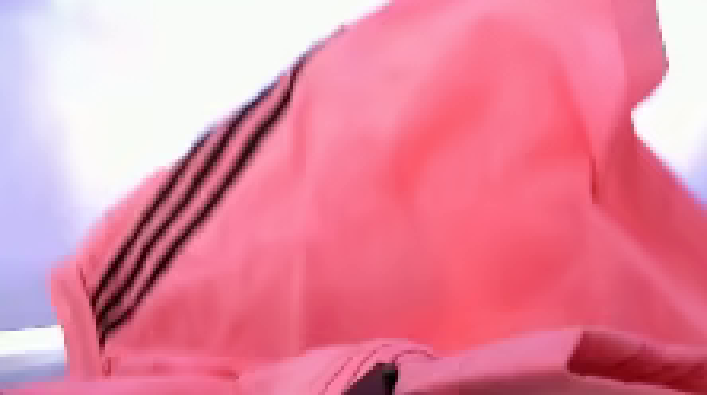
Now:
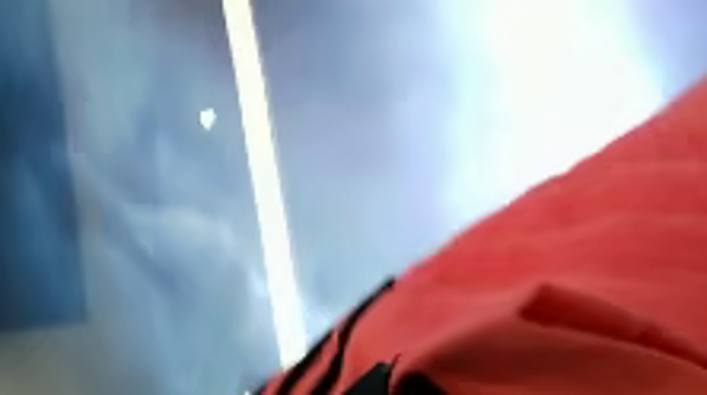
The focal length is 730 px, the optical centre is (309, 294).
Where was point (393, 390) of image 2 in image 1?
on the gripper
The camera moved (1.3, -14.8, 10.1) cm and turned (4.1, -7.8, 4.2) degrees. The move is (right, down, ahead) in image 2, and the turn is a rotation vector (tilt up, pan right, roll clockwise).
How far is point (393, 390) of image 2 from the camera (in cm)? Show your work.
Match in image 1: it moves with the camera, so can't triangulate
Depth by eye ≈ 15.1 cm
